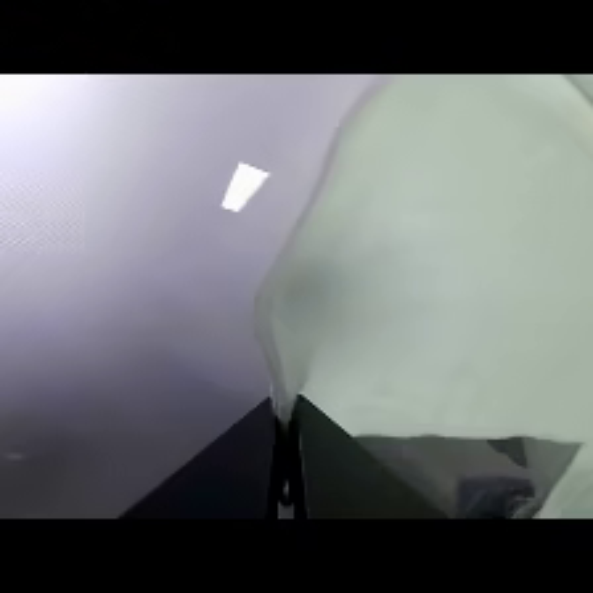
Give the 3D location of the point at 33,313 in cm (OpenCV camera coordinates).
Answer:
(-5.8, 0.1, 15.3)

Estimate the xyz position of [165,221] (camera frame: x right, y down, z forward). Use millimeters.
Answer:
(-28, -22, 162)

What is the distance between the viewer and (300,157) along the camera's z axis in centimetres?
17.8

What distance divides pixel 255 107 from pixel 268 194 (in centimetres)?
2.5

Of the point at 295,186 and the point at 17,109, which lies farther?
the point at 295,186

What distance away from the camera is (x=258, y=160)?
0.557 ft

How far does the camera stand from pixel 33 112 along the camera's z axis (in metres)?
0.131

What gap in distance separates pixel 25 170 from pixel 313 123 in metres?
0.078

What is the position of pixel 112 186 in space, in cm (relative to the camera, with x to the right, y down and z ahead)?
(-3.8, -2.8, 14.9)

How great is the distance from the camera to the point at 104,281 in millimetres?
160

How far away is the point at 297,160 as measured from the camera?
0.178 metres

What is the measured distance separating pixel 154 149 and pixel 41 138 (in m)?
0.026

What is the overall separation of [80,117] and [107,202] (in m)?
0.021

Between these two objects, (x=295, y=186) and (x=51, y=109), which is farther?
(x=295, y=186)

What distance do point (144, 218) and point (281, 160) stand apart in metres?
0.043

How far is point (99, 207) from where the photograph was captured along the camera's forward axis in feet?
0.490

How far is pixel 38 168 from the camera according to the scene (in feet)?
0.449

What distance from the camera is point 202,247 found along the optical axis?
0.173 m

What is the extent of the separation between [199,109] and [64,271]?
0.051m

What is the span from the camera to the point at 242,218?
0.176 metres
